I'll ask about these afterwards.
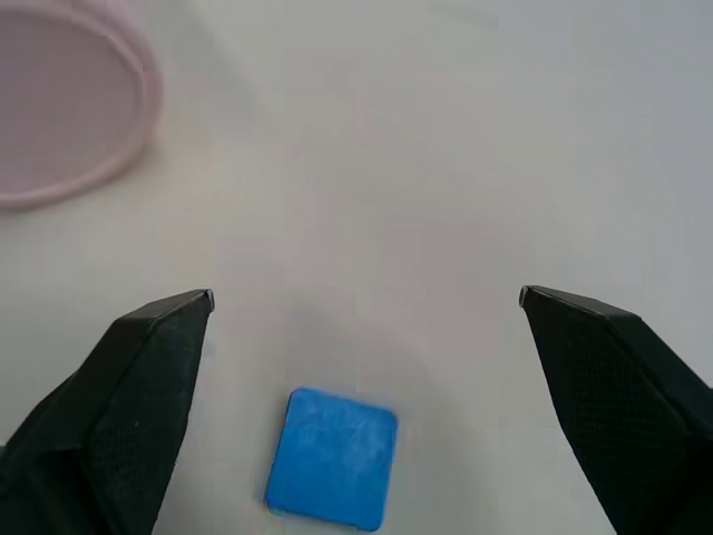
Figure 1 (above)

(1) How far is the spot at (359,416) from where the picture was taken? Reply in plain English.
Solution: The depth of the spot at (359,416) is 11.5 centimeters.
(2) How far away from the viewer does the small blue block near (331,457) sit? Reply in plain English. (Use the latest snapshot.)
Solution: Along the camera's viewing axis, the small blue block near (331,457) is 10.9 centimeters out.
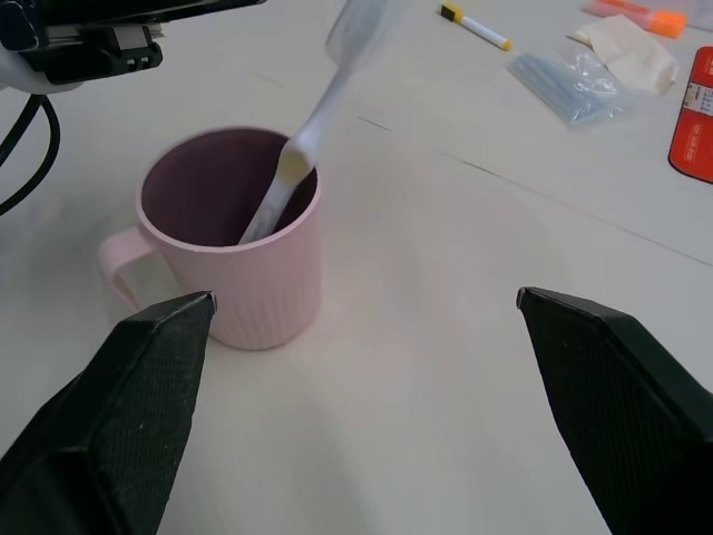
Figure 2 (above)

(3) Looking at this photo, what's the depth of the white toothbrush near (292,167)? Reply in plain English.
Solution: The camera depth at the white toothbrush near (292,167) is 19.5 centimeters.
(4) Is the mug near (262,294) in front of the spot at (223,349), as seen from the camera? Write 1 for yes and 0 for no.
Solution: 1
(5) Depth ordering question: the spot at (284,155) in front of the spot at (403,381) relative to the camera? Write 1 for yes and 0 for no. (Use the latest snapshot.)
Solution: 1
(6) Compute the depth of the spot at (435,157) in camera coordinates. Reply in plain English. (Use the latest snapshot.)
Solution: The camera is separated from the spot at (435,157) by 36.3 centimeters.
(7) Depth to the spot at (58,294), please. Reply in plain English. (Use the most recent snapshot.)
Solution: The depth of the spot at (58,294) is 27.4 centimeters.
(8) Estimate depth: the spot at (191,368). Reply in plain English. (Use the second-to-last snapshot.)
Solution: Relative to the camera, the spot at (191,368) sits at a depth of 8.8 centimeters.
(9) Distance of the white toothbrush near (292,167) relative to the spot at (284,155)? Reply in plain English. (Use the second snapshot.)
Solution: The spot at (284,155) and the white toothbrush near (292,167) sit about 0.6 centimeters from each other.
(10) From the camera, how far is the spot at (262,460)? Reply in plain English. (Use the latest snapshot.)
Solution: The camera sees the spot at (262,460) at a depth of 21.8 centimeters.
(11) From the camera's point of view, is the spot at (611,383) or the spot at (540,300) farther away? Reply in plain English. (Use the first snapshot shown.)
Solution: For the spot at (540,300) versus the spot at (611,383), the deeper object is the spot at (540,300).
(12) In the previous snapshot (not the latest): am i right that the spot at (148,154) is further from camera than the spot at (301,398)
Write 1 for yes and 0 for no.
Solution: 1
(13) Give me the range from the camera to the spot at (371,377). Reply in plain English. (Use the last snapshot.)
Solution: The camera sees the spot at (371,377) at a depth of 24.4 centimeters.
